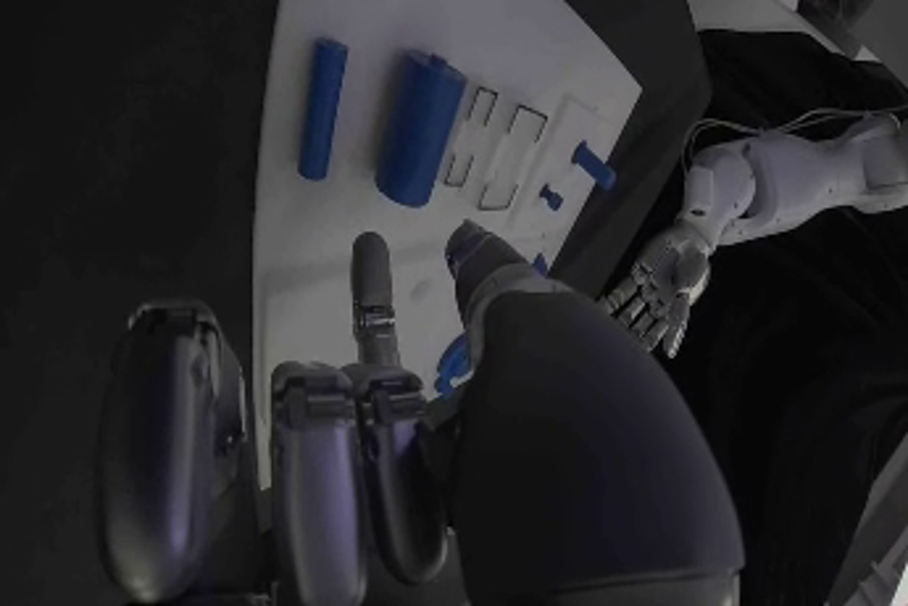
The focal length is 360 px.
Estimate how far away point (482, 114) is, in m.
0.203
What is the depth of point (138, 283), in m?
0.131
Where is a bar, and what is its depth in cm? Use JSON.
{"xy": [319, 104], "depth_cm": 13.5}
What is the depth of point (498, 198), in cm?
25.7
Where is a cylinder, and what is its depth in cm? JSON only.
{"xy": [419, 127], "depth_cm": 16.1}
